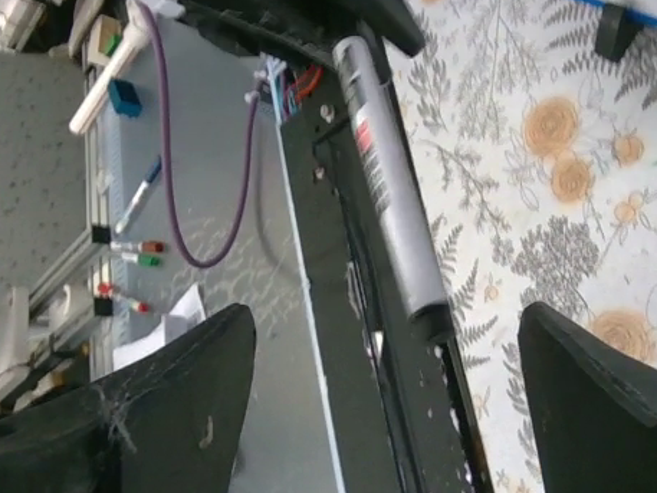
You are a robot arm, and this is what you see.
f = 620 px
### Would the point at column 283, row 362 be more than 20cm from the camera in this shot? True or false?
True

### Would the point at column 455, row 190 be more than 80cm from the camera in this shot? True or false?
False

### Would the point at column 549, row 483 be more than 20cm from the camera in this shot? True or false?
False

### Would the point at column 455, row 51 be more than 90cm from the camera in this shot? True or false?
False

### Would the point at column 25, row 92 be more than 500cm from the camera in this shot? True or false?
False

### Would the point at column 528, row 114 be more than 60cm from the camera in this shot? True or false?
False

